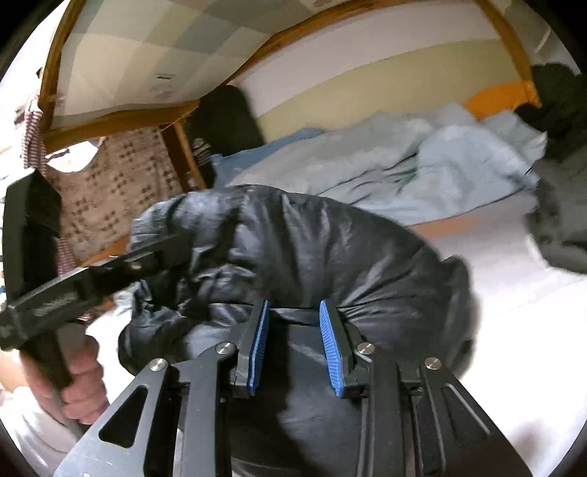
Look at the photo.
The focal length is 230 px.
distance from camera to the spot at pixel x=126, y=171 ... 921 millimeters
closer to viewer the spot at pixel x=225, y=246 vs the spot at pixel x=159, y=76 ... the spot at pixel x=225, y=246
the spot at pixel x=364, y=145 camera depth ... 624 millimeters
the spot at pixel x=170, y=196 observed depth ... 1164 millimeters
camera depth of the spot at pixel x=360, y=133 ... 695 millimeters
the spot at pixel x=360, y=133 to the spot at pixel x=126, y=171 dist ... 1163 millimeters
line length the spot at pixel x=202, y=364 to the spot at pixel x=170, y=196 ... 1351 millimeters
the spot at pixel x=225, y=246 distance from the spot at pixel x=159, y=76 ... 954 millimeters
